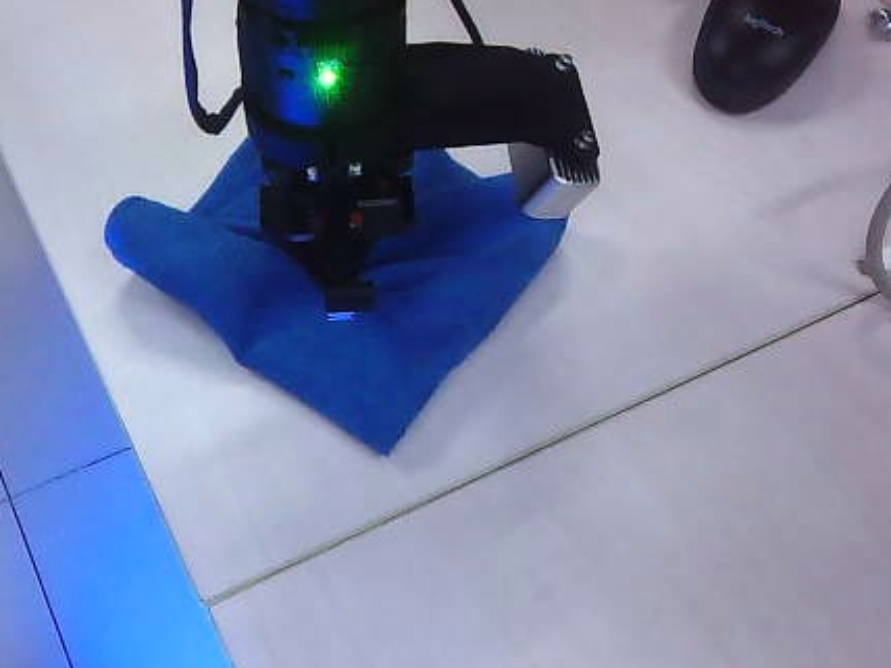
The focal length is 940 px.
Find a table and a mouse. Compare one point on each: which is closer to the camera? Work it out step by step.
Table: pixel (673, 598), depth ≈ 38.3 cm
Mouse: pixel (767, 32), depth ≈ 48.3 cm
Depths: 38.3 < 48.3
Answer: table
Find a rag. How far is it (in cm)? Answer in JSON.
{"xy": [413, 354], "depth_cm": 42.1}
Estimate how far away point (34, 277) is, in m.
1.32
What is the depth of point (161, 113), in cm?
50.2
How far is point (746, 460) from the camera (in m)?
0.41
